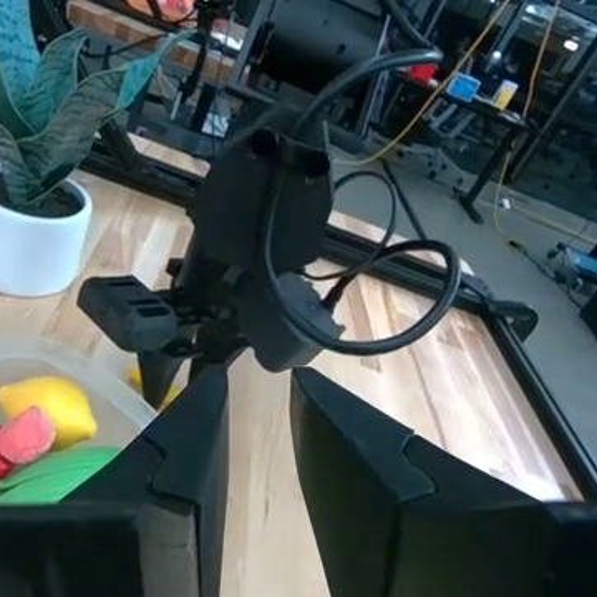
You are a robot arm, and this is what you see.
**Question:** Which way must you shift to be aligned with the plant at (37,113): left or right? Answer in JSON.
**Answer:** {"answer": "left"}

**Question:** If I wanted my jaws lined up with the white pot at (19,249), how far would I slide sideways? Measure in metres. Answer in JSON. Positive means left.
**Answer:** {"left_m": 0.165}

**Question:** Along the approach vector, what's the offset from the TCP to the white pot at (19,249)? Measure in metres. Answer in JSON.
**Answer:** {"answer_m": 0.302}

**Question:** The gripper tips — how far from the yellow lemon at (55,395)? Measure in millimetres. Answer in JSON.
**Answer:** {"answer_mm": 233}

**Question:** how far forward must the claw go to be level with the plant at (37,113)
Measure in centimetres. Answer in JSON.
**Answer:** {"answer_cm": 29.7}

